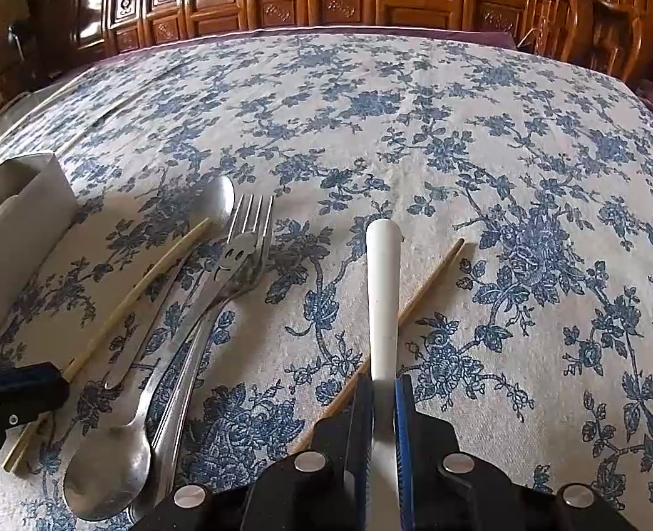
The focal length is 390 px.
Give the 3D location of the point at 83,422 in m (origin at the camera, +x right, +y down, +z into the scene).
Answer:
(-0.122, 0.072, 0.150)

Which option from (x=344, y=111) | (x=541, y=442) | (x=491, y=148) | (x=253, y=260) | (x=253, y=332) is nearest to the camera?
(x=541, y=442)

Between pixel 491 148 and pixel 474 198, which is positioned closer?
pixel 474 198

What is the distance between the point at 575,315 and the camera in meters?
0.163

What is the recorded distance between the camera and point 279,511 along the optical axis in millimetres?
62

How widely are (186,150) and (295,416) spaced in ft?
0.819

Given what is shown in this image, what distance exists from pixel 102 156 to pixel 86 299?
0.656 ft

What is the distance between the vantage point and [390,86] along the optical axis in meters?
0.364

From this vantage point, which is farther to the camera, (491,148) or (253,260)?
(491,148)

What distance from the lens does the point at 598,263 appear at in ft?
0.607

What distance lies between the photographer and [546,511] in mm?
58

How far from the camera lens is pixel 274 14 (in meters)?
1.097

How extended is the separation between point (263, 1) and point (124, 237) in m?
1.213

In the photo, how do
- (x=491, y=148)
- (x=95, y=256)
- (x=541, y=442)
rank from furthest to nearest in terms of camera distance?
(x=491, y=148), (x=95, y=256), (x=541, y=442)

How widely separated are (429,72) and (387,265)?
13.52 inches

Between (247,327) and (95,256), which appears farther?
(95,256)

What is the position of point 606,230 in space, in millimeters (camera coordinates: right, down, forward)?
(180, -26, 203)

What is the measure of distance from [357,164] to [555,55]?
0.648 metres

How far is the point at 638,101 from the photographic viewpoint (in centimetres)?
37.7

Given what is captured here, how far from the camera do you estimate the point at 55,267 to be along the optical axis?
0.229 meters

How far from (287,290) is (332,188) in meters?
0.086

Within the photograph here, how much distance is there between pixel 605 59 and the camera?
57.1 centimetres

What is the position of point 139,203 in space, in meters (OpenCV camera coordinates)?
(-0.141, -0.048, 0.263)
